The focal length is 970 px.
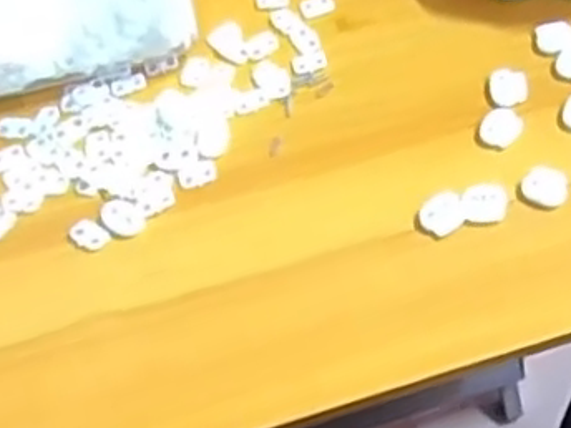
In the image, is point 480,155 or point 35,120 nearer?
point 480,155

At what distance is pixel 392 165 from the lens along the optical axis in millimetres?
510

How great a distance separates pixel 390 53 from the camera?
0.545m

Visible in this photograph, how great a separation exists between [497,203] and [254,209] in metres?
0.125

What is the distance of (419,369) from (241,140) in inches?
5.97

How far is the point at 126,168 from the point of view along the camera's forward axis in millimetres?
528

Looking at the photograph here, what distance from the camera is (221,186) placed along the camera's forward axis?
0.519m

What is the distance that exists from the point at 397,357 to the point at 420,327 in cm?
1.9

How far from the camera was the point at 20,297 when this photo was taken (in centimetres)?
50.9

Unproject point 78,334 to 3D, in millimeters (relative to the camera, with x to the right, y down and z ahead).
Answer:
(-97, 56, 503)

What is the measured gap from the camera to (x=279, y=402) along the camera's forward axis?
0.508 meters

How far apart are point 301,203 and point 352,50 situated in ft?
0.323

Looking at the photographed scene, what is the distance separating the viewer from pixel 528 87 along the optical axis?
1.682 feet

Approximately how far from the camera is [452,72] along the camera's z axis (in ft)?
1.739

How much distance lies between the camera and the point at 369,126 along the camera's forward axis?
1.715 ft

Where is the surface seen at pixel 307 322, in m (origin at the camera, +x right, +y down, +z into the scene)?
(0.013, 0.055, 0.509)

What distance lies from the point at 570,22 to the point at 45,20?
0.295m

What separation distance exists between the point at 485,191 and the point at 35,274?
226 mm

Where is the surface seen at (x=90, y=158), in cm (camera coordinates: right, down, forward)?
(-10.0, -3.1, 53.6)
